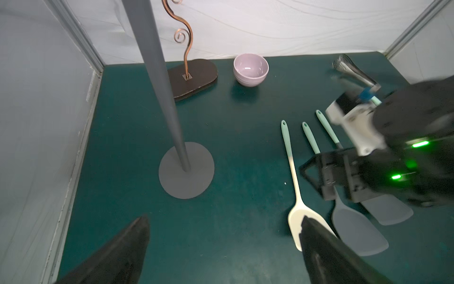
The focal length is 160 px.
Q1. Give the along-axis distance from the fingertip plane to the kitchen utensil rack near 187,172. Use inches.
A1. 10.1 in.

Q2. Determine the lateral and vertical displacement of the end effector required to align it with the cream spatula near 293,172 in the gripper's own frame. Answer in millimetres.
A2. Right by 181 mm / down by 175 mm.

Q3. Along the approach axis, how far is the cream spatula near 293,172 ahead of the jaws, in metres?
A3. 0.268 m.

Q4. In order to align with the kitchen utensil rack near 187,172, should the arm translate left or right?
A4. Left.

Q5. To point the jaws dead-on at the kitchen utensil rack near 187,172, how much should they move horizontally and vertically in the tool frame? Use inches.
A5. Left by 3.7 in / down by 6.5 in.

